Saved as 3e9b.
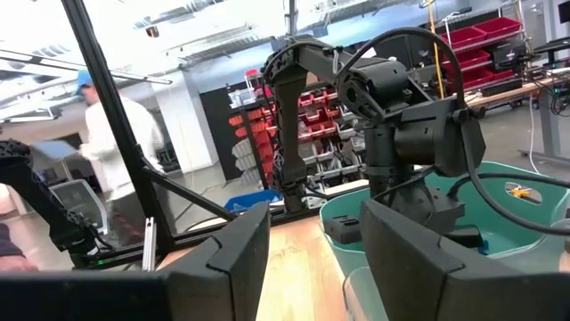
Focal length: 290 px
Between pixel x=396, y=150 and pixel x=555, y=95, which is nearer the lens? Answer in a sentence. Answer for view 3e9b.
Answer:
Comparing how far pixel x=555, y=95 and pixel x=396, y=150 are from the camera, the nearer is pixel x=396, y=150.
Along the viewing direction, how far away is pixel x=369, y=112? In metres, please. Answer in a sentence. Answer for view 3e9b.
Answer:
The distance between the lens and pixel x=369, y=112 is 0.34 m.
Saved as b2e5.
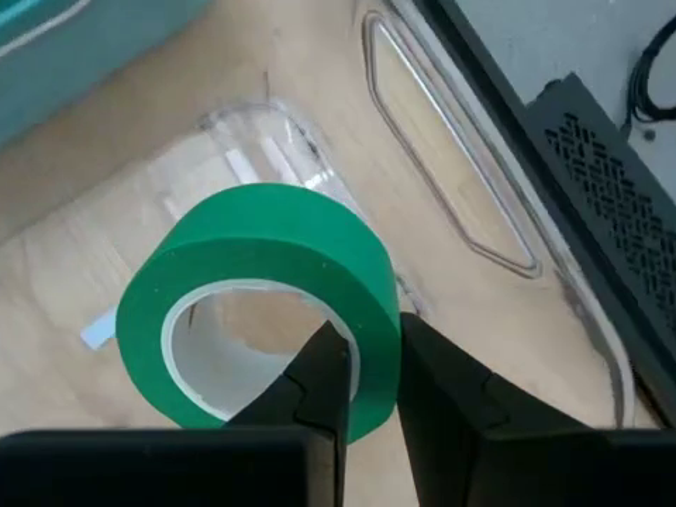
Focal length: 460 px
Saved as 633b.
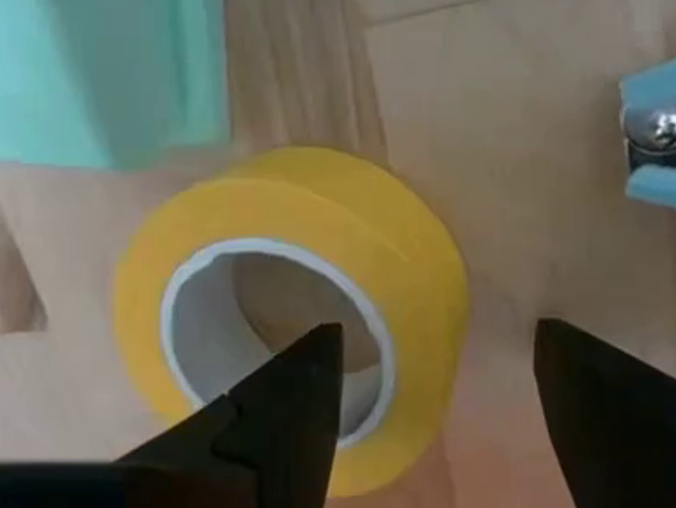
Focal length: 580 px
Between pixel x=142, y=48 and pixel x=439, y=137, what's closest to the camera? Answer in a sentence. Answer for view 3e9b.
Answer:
Of the two, pixel x=142, y=48 and pixel x=439, y=137, the one nearest the camera is pixel x=439, y=137.
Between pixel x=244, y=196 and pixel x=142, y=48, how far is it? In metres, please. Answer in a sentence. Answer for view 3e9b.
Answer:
A straight line from pixel x=142, y=48 to pixel x=244, y=196 would be 3.13 m long.
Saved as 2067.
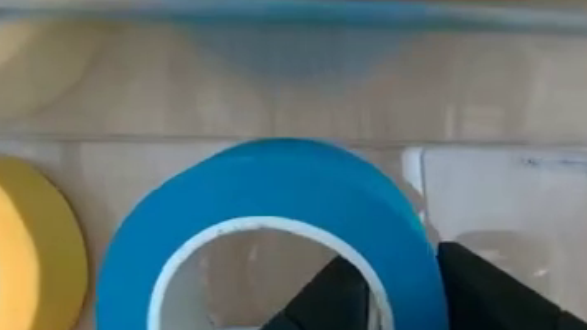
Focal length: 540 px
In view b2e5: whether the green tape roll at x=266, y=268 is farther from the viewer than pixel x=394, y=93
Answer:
Nope
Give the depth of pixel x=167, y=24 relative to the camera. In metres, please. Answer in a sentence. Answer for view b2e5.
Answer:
Pixel x=167, y=24 has a depth from the camera of 0.18 m.
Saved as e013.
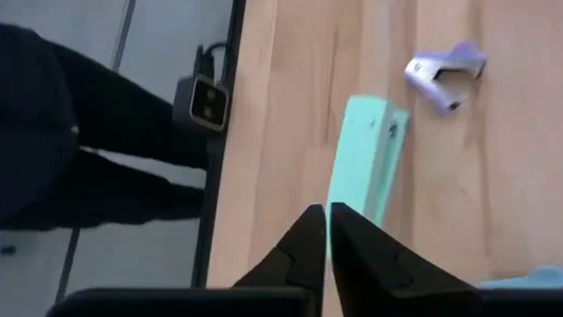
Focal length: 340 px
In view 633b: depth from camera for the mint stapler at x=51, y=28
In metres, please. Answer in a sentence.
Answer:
Seen from the camera, the mint stapler at x=51, y=28 lies at a depth of 0.07 m.
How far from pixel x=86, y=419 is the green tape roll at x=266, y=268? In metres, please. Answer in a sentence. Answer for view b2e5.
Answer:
The green tape roll at x=266, y=268 and pixel x=86, y=419 sit about 0.16 m from each other.
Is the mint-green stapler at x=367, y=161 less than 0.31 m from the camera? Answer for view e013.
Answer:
Yep
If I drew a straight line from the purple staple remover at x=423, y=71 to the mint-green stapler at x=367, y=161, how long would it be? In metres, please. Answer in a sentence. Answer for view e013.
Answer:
The actual distance between the purple staple remover at x=423, y=71 and the mint-green stapler at x=367, y=161 is close to 0.09 m.
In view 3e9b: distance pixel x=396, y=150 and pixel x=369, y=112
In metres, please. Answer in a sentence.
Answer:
Pixel x=369, y=112 lies at a distance from pixel x=396, y=150 of about 0.05 m.
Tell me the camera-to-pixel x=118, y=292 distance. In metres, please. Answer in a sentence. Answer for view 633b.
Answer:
Measured from the camera, pixel x=118, y=292 is 0.10 m away.
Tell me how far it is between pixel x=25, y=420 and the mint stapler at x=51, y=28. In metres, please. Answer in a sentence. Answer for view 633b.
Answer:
Pixel x=25, y=420 and the mint stapler at x=51, y=28 sit about 0.13 m from each other.
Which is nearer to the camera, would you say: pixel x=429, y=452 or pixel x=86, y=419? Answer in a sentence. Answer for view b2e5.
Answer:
The nearer to the camera, of pixel x=429, y=452 and pixel x=86, y=419, is pixel x=429, y=452.
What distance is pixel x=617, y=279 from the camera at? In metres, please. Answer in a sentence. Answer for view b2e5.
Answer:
Pixel x=617, y=279 sits 0.21 m from the camera.
